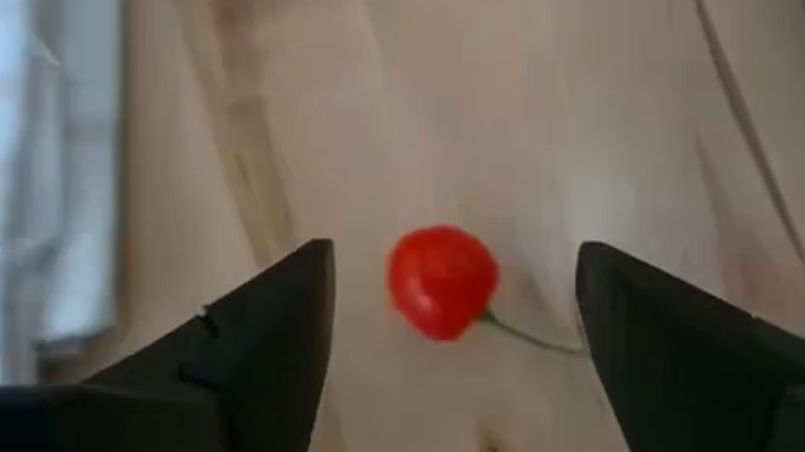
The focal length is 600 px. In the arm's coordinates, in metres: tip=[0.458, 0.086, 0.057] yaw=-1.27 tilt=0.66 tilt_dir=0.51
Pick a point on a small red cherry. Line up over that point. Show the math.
Small red cherry: at (442, 282)
Spot straight below the gripper: (466, 277)
Offset right in the image ~ -0.006 m
Offset up in the image ~ -0.001 m
Image right, in the arm's axes = (cos(yaw), sin(yaw)) = (cos(-1.27), sin(-1.27)) = (0.296, -0.955)
Image up, in the arm's axes = (-sin(yaw), cos(yaw)) = (0.955, 0.296)
Move = offset right * image right + offset up * image up = -0.006 * (0.296, -0.955) + (-0.001) * (0.955, 0.296) = (-0.003, 0.005) m
Target = tip + move = (0.458, 0.086) + (-0.003, 0.005) = (0.455, 0.091) m
Length of the move = sqrt((-0.003)**2 + 0.005**2) = 0.006 m
Lined up before the move (within 0.02 m)? 0.006 < 0.02, so yes
